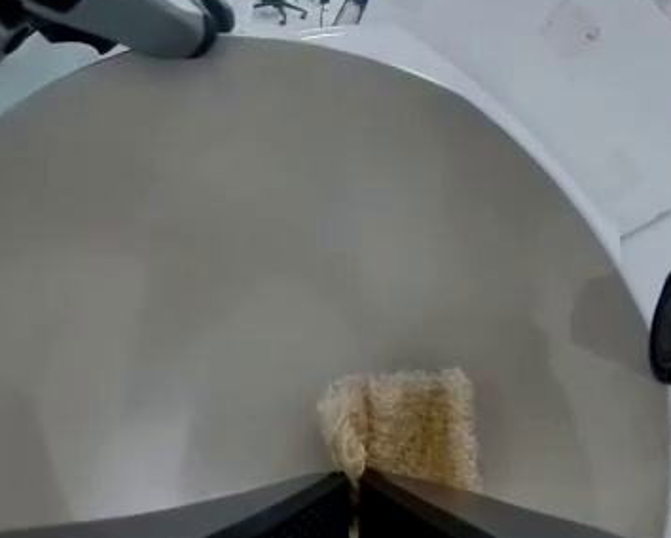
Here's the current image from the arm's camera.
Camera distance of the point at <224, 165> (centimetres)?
around 13 centimetres
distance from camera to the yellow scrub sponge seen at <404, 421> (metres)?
around 0.11 metres
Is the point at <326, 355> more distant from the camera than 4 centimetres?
yes
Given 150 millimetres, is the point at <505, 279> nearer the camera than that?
yes
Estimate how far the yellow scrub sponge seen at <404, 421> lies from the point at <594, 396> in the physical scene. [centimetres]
around 7 centimetres
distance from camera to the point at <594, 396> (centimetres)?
around 7 centimetres
